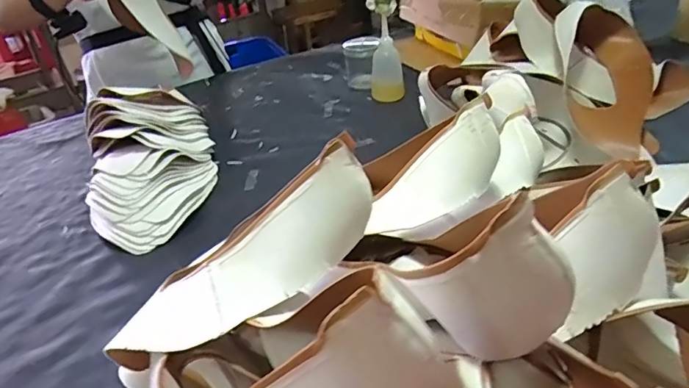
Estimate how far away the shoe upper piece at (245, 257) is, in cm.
37.6
